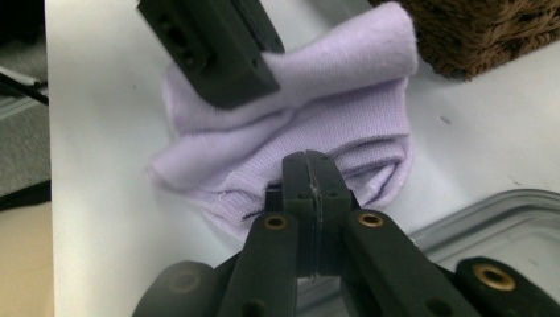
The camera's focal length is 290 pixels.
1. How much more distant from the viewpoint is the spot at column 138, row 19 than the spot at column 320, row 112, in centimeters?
9.2 centimetres.
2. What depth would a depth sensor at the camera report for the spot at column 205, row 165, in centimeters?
9.3 centimetres.
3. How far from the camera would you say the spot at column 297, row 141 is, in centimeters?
9.3 centimetres.
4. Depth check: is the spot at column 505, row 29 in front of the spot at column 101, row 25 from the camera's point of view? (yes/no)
Yes.
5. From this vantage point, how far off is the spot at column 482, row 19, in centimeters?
10.5 centimetres.
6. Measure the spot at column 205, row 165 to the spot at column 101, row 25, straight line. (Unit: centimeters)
15.7 centimetres.
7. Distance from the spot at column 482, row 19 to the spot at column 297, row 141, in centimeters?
8.4 centimetres.
